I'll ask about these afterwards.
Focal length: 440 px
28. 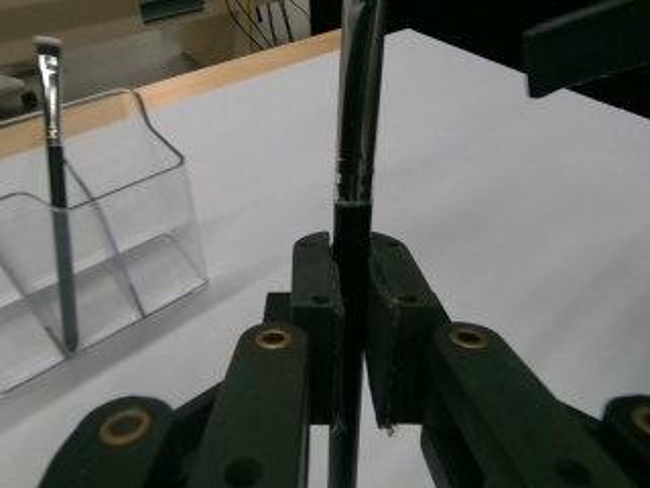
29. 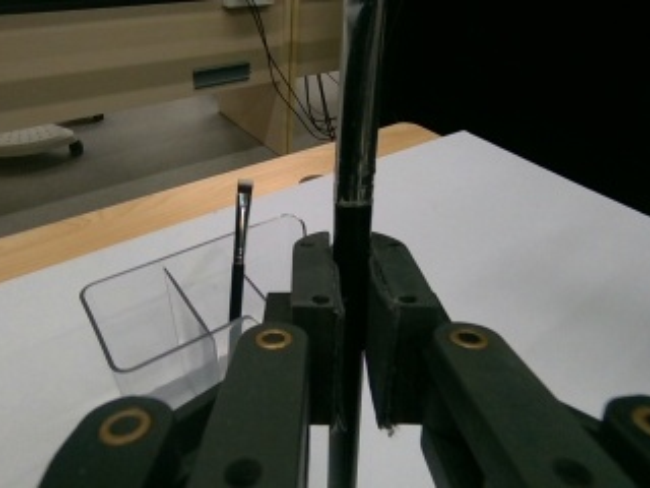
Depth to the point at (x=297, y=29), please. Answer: 157 cm
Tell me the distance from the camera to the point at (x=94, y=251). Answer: 41 cm
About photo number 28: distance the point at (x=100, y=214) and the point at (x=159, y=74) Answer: 191 cm
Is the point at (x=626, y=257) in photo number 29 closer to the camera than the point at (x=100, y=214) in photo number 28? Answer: no
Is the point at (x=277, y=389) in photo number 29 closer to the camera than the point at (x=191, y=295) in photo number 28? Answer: yes
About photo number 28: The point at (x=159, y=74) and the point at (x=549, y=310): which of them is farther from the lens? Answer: the point at (x=159, y=74)
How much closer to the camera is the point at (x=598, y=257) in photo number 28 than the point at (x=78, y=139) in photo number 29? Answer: 139 cm
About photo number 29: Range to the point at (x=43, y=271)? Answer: 36 cm
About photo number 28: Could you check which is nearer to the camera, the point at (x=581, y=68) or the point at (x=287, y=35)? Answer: the point at (x=581, y=68)
